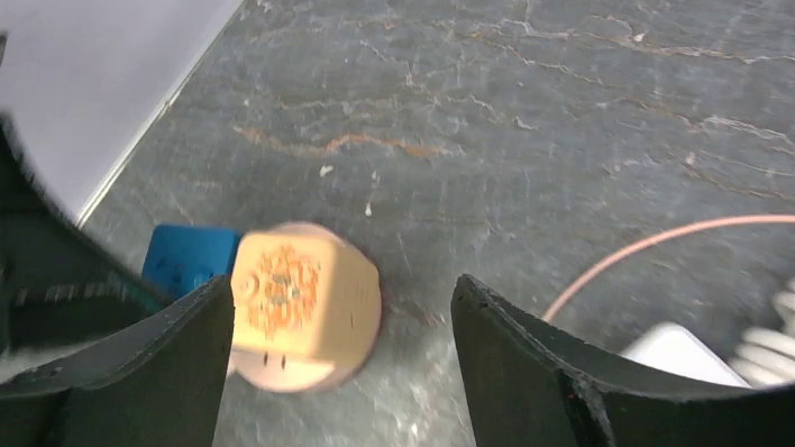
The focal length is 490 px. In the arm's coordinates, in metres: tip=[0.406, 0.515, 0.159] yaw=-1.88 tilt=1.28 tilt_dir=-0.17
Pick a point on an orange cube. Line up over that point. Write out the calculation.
Orange cube: at (301, 301)
Spot straight below the gripper: (447, 342)
Error right in the image ≈ -0.045 m
Error up in the image ≈ 0.010 m
Image right, in the arm's axes = (cos(yaw), sin(yaw)) = (cos(-1.88), sin(-1.88)) = (-0.304, -0.953)
Image up, in the arm's axes = (-sin(yaw), cos(yaw)) = (0.953, -0.304)
Move = error right × image right + error up × image up = -0.045 × (-0.304, -0.953) + 0.010 × (0.953, -0.304) = (0.023, 0.040) m
Target = tip + move = (0.406, 0.515) + (0.023, 0.040) = (0.429, 0.555) m
Distance to move = √(0.023² + 0.040²) = 0.046 m
Lined up already (within 0.02 m)? 0.046 ≥ 0.02, so no
